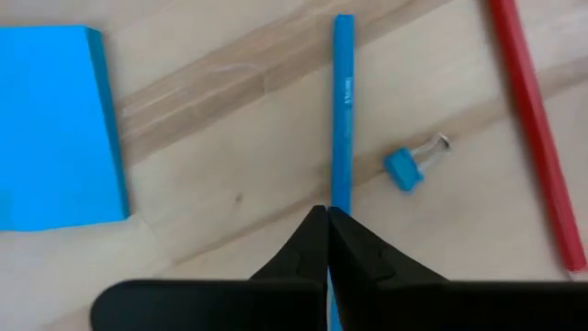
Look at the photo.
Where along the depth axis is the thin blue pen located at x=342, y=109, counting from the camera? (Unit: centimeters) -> 10.9 centimeters
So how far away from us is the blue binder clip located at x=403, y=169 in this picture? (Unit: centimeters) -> 11.0 centimeters
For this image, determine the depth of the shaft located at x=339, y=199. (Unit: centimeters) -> 11.4 centimeters
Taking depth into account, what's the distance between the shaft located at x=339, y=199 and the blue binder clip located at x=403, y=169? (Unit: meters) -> 0.026 meters
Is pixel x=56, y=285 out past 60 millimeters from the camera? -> yes
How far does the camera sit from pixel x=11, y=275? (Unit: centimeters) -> 13.4 centimeters
